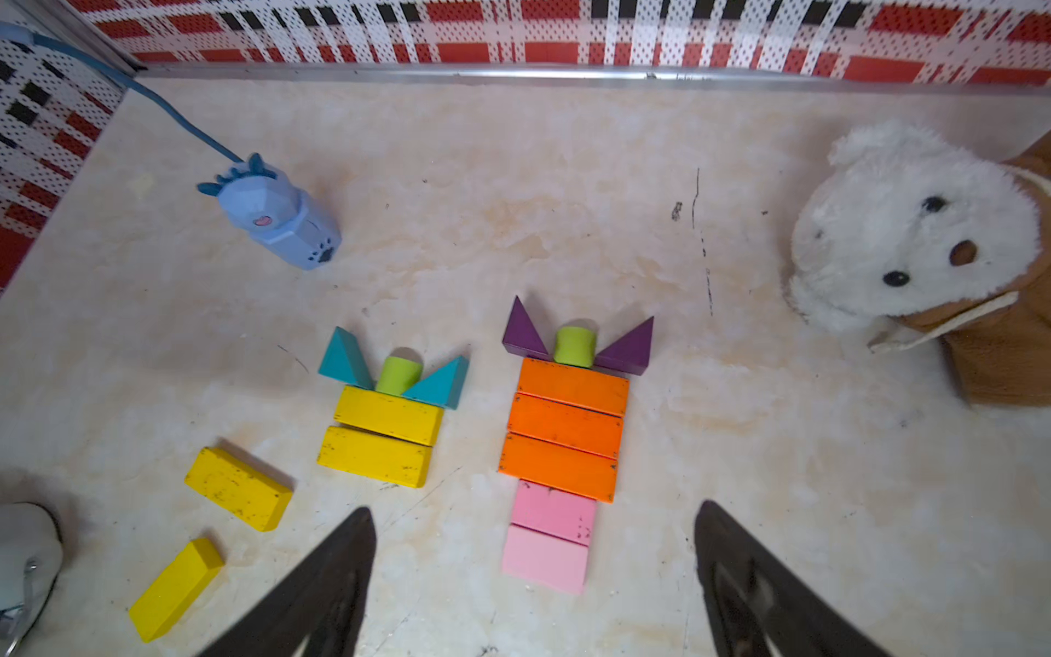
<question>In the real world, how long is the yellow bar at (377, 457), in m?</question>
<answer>0.093 meters</answer>
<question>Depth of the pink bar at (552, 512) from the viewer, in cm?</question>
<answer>27.3 centimeters</answer>
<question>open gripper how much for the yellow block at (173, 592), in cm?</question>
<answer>3.4 centimeters</answer>
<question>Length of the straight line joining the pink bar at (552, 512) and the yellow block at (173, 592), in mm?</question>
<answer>301 millimeters</answer>
